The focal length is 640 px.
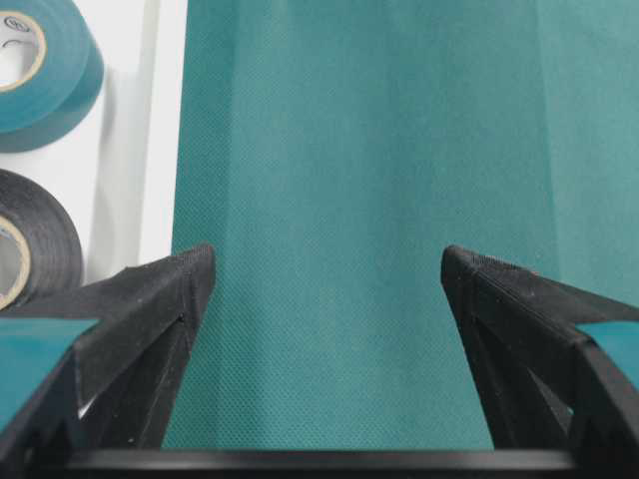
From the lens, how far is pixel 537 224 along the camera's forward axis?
25.2cm

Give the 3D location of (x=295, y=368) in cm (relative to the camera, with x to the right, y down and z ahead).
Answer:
(-0.6, 4.9, 23.5)

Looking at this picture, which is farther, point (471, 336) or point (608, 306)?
point (471, 336)

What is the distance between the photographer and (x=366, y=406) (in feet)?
0.759

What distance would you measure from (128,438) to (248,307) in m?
0.118

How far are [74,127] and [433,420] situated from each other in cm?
18.2

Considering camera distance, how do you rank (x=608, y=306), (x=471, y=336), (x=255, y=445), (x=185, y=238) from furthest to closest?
(x=185, y=238) > (x=255, y=445) > (x=471, y=336) > (x=608, y=306)

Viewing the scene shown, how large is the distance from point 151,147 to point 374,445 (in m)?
0.131

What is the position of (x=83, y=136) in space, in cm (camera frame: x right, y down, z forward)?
(-9.3, -4.1, 26.1)

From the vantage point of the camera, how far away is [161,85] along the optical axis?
0.223 meters

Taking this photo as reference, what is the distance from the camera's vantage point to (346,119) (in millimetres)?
265

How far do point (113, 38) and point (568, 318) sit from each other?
234mm

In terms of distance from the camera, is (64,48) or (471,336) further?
(64,48)

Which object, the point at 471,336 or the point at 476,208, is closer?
the point at 471,336

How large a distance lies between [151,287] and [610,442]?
85 mm

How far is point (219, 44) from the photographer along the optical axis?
0.899 feet

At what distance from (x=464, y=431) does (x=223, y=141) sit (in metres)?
0.146

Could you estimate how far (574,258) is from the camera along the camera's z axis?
248 mm

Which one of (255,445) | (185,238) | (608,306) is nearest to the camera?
(608,306)

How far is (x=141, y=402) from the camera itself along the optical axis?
131 mm

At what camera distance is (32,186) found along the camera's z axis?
0.747 feet

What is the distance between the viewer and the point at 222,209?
0.828 feet

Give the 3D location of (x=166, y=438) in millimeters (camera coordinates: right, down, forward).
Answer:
(-52, 73, 227)
